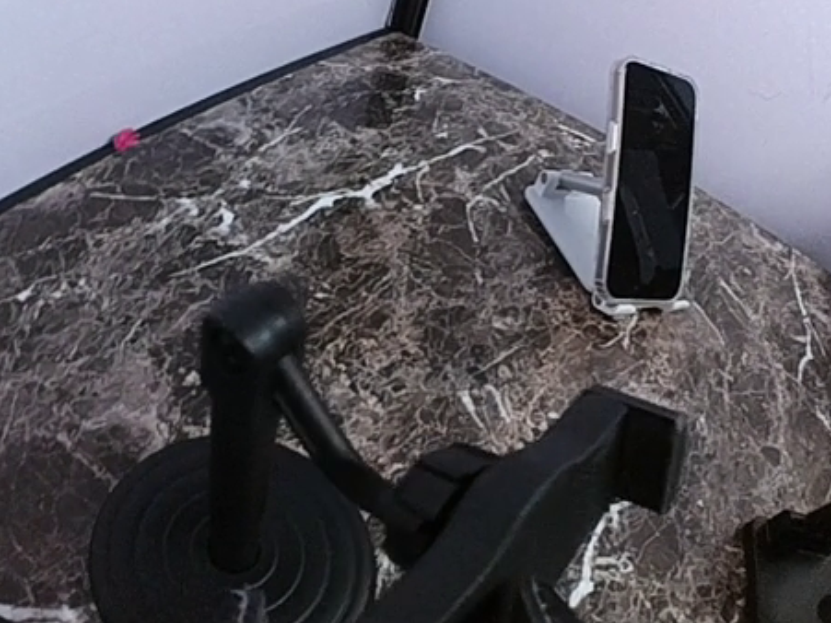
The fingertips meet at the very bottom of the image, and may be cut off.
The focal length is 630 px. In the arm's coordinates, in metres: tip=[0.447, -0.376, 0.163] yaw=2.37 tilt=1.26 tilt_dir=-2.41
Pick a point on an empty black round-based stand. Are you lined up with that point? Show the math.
Empty black round-based stand: at (231, 561)
Going straight down, the gripper lands at: (393, 617)
Error right in the picture ~ -0.032 m
Error up in the picture ~ 0.051 m
Picture right, in the arm's axes = (cos(yaw), sin(yaw)) = (cos(2.37), sin(2.37)) = (-0.717, 0.697)
Picture up, in the arm's axes = (-sin(yaw), cos(yaw)) = (-0.697, -0.717)
Move = error right * picture right + error up * picture up = -0.032 * (-0.717, 0.697) + 0.051 * (-0.697, -0.717) = (-0.013, -0.059) m
Goal = tip + move = (0.447, -0.376) + (-0.013, -0.059) = (0.434, -0.435) m
Distance to move = sqrt((-0.013)**2 + (-0.059)**2) = 0.060 m
Lined up (within 0.02 m)? 0.060 >= 0.02, so no
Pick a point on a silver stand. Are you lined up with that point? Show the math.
Silver stand: at (564, 214)
Going straight down, the gripper lands at: (393, 617)
Error right in the picture ~ 0.161 m
Error up in the picture ~ 0.327 m
Picture right, in the arm's axes = (cos(yaw), sin(yaw)) = (cos(2.37), sin(2.37)) = (-0.717, 0.697)
Picture up, in the arm's axes = (-sin(yaw), cos(yaw)) = (-0.697, -0.717)
Move = error right * picture right + error up * picture up = 0.161 * (-0.717, 0.697) + 0.327 * (-0.697, -0.717) = (-0.343, -0.122) m
Goal = tip + move = (0.447, -0.376) + (-0.343, -0.122) = (0.104, -0.498) m
Distance to move = sqrt((-0.343)**2 + (-0.122)**2) = 0.364 m
Lined up (within 0.02 m)? 0.364 >= 0.02, so no
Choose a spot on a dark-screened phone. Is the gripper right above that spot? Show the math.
Dark-screened phone: at (647, 185)
Going straight down, the gripper lands at: (393, 617)
Error right in the picture ~ 0.178 m
Error up in the picture ~ 0.274 m
Picture right, in the arm's axes = (cos(yaw), sin(yaw)) = (cos(2.37), sin(2.37)) = (-0.717, 0.697)
Picture up, in the arm's axes = (-sin(yaw), cos(yaw)) = (-0.697, -0.717)
Move = error right * picture right + error up * picture up = 0.178 * (-0.717, 0.697) + 0.274 * (-0.697, -0.717) = (-0.319, -0.072) m
Goal = tip + move = (0.447, -0.376) + (-0.319, -0.072) = (0.128, -0.448) m
Distance to move = sqrt((-0.319)**2 + (-0.072)**2) = 0.327 m
Lined up (within 0.02 m)? 0.327 >= 0.02, so no
